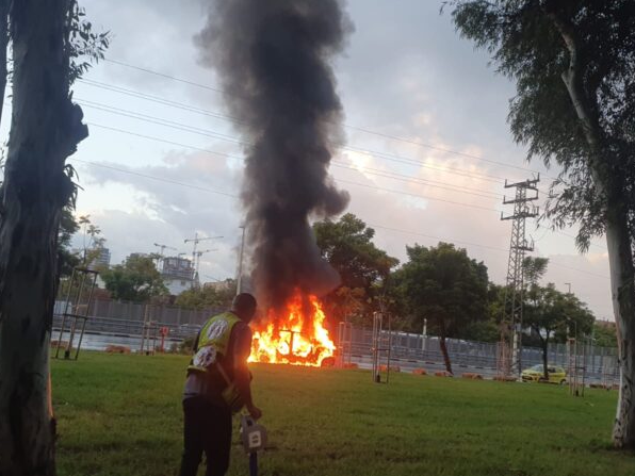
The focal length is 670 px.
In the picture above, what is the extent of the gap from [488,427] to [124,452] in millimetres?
6672

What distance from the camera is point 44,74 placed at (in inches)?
193

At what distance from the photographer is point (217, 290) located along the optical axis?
71382 mm

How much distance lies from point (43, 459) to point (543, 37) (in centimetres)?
1039

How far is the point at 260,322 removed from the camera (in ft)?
89.6

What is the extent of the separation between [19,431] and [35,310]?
828mm

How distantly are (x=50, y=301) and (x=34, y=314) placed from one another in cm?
17

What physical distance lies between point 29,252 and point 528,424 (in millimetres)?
10225

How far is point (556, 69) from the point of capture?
1198cm

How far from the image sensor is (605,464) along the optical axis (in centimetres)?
862

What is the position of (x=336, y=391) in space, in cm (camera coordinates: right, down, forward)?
(41, 340, 1498)

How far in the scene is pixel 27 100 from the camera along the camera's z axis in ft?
15.9

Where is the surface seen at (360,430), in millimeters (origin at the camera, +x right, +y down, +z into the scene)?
(596, 2675, 9372)

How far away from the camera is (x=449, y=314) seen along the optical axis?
3977cm

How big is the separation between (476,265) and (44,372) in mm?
41973

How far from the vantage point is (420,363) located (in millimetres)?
47894

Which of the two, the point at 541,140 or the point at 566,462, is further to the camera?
the point at 541,140

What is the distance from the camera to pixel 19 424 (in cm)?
457

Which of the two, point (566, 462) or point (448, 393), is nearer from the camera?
point (566, 462)

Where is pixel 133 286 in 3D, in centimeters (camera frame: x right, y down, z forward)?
(-1547, 413, 5638)

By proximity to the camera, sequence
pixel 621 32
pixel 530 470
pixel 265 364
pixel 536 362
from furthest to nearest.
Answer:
pixel 536 362, pixel 265 364, pixel 621 32, pixel 530 470

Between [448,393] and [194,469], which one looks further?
[448,393]

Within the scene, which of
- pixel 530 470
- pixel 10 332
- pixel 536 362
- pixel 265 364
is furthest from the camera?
pixel 536 362
